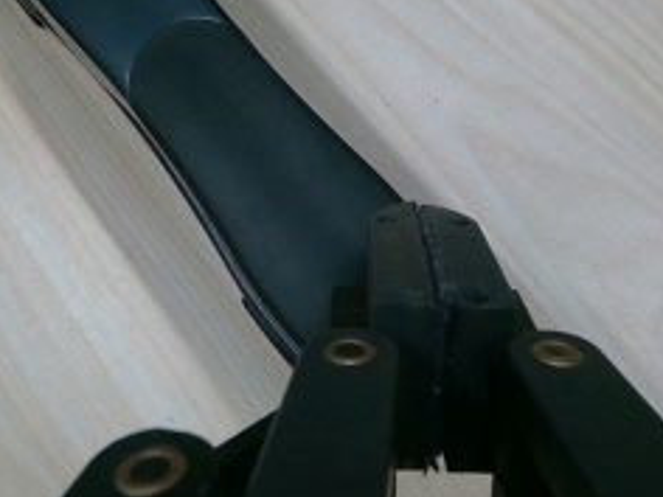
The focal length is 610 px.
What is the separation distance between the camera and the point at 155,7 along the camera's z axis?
0.155 meters

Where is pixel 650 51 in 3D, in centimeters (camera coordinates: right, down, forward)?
(10.7, -6.6, 19.6)

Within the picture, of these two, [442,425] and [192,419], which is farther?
[192,419]

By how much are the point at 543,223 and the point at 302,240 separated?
97 millimetres

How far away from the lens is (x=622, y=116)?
0.192 metres

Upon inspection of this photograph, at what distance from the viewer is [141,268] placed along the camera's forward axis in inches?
7.75

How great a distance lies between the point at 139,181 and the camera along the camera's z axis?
0.671ft

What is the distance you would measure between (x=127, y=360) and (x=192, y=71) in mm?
93

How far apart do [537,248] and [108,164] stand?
0.143 m

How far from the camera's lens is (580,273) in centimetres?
18.1

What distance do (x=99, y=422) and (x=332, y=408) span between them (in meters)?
0.145

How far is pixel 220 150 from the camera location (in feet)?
0.440

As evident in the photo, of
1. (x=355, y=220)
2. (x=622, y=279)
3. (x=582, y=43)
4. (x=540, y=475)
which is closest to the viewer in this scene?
(x=540, y=475)

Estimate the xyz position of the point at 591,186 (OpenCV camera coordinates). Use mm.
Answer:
(82, -19, 187)

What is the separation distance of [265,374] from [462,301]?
116mm

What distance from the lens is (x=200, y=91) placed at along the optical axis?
0.142 m

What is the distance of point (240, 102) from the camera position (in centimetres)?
13.9

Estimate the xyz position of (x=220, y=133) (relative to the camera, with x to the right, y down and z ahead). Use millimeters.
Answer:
(-24, -26, 136)

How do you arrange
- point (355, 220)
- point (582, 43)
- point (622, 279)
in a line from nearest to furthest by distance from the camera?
point (355, 220) < point (622, 279) < point (582, 43)

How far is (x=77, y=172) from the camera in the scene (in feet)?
0.682

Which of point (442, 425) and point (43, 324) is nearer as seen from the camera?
point (442, 425)

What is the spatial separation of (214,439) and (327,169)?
0.094 meters

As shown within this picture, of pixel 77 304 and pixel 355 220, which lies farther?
pixel 77 304
